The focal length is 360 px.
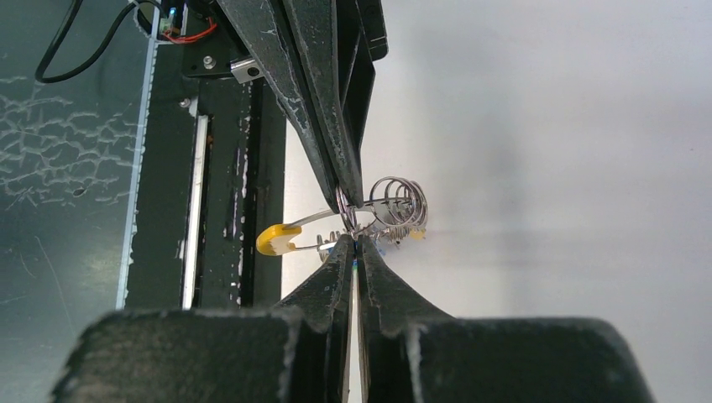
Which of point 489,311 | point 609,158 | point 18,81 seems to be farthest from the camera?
point 18,81

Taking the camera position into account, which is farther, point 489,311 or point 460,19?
point 460,19

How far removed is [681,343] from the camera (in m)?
0.317

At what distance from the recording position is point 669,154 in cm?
35.3

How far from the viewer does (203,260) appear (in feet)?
1.203

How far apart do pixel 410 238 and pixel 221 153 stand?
220 millimetres

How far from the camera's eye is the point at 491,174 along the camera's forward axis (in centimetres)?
36.3

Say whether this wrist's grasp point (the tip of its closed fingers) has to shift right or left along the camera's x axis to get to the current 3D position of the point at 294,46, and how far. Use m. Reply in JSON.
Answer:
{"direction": "left", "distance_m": 0.021}

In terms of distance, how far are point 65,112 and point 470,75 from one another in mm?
460

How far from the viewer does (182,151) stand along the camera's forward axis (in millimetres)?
389

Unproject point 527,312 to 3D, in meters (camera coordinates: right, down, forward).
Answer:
(0.156, 0.103, 0.332)

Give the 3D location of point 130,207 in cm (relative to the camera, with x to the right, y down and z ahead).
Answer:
(-24.2, 0.6, 38.0)

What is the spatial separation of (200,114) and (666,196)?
1.587ft

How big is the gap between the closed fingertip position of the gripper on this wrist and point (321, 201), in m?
0.224

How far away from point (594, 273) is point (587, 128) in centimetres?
14.6

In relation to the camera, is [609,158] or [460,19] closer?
[609,158]

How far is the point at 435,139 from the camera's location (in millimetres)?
375

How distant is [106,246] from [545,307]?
441mm

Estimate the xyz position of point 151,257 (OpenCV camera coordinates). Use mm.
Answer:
(-212, 57, 366)

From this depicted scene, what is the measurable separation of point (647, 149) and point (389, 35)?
292 mm

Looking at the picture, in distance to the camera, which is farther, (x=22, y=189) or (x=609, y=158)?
(x=22, y=189)

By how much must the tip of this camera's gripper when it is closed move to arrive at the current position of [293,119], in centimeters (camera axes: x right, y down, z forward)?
(-2.2, -4.7, -1.9)

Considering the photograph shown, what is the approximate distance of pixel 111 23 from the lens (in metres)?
0.431

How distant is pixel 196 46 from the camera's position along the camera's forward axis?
0.411 metres

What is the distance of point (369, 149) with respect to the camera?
0.379 meters

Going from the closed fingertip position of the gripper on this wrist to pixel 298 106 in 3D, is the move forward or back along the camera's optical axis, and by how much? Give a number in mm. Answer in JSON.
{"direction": "back", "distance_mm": 21}

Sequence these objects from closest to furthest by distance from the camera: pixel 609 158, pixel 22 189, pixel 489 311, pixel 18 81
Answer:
pixel 489 311 → pixel 609 158 → pixel 22 189 → pixel 18 81
